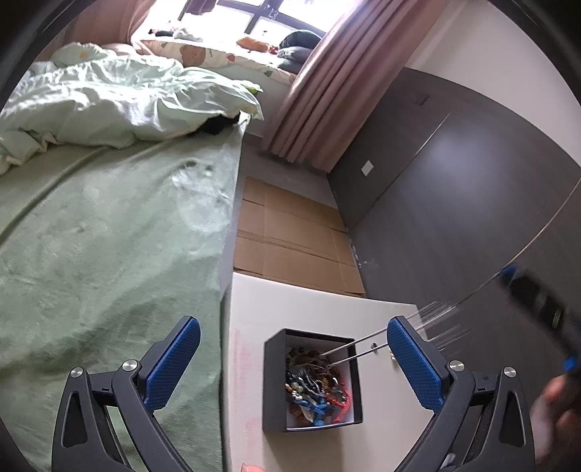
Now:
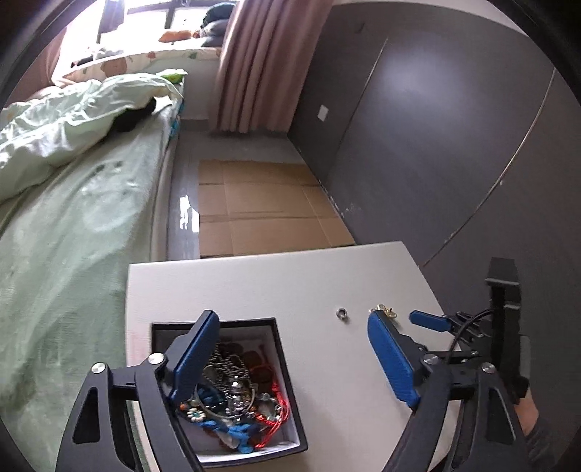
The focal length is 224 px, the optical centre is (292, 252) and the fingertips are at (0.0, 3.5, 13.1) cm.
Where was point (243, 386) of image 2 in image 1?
[325, 379]
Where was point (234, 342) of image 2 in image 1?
[315, 350]
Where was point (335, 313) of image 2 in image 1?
[370, 345]
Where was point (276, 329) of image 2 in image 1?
[353, 346]
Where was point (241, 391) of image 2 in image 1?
[324, 383]
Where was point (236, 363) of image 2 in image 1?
[320, 364]
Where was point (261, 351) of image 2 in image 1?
[330, 360]
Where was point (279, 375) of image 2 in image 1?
[347, 376]
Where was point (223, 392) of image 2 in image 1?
[313, 382]
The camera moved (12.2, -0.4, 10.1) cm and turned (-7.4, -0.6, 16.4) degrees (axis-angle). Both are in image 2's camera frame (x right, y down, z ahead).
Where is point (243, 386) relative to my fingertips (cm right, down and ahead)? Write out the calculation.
In image 1: (325, 379)
Lens distortion: too large to triangulate
Depth by eye ≈ 15.8 cm
Right of the camera ≈ -4.0 cm
Down from the camera ≈ 11.0 cm
Offset = (right, down, depth) - fingertips = (-4.0, 11.0, 15.8) - (0.0, 3.5, 13.1) = (-4.0, 7.5, 2.7) cm
Between the fingers? no
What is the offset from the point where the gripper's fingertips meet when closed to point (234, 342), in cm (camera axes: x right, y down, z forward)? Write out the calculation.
In image 1: (315, 350)
Lens distortion: too large to triangulate
Depth by eye ≈ 19.3 cm
Right of the camera ≈ -5.4 cm
Down from the camera ≈ 8.5 cm
Offset = (right, down, depth) - fingertips = (-5.4, 8.5, 19.3) - (0.0, 3.5, 13.1) = (-5.4, 5.0, 6.2) cm
Between the fingers? no
